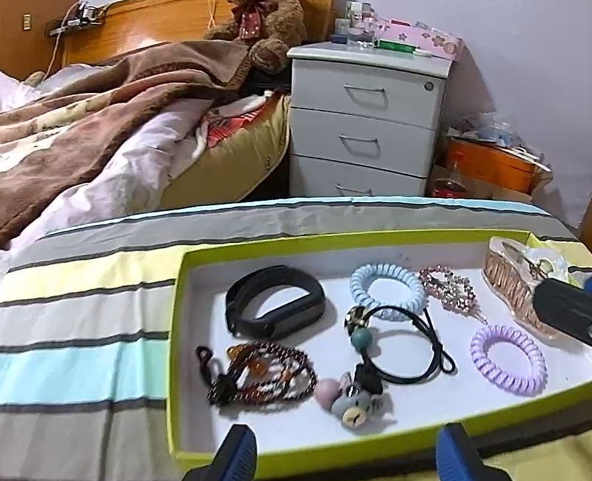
| estimated depth of the striped cloth at pixel [94, 377] | 0.211m |
| camera distance the point at [217, 83] minus the small grey animal charm at pixel [355, 403] | 0.832m |
| distance camera to the pink rhinestone clip at pixel [447, 287] | 0.274m |
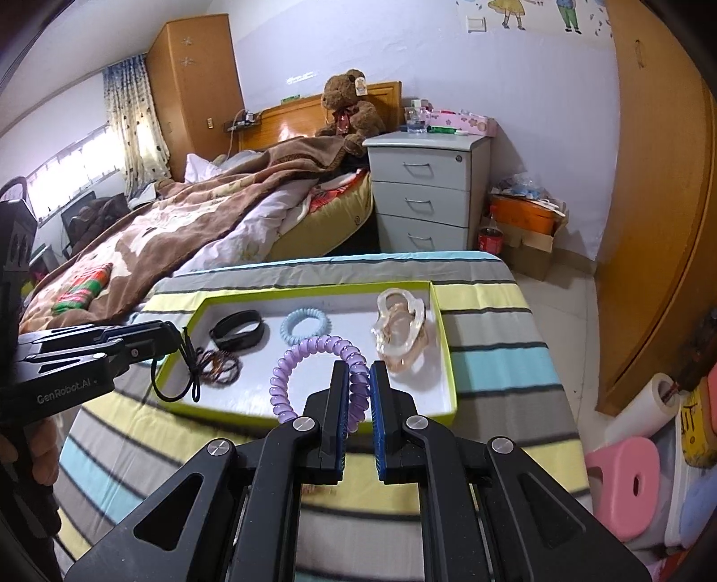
| estimated depth of the point at [276, 226] | 0.772m |
| camera distance the point at [270, 153] minus the point at [348, 79] | 0.228m |
| distance camera to the point at [549, 236] | 0.894m |
